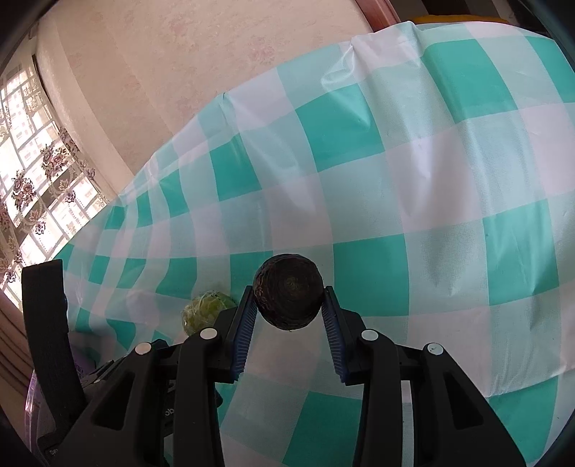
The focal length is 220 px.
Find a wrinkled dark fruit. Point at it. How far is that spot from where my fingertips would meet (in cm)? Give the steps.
Where the fingertips would meet: pixel (290, 299), depth ≈ 12.9 cm
Wrinkled dark fruit: pixel (288, 284), depth ≈ 11.0 cm
Ahead = object depth − fingertip depth = 11.0 − 12.9 = -1.9 cm
Right of the fingertips ≈ -0.1 cm
Down from the fingertips ≈ -1.3 cm
Total distance = √(ahead² + right² + down²) = √((-1.9)² + (-0.1)² + (-1.3)²) = 2.3 cm
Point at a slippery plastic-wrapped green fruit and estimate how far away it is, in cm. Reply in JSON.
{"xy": [200, 313], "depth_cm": 17.7}
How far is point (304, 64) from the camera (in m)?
0.134
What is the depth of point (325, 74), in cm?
13.0
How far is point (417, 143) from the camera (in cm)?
11.4
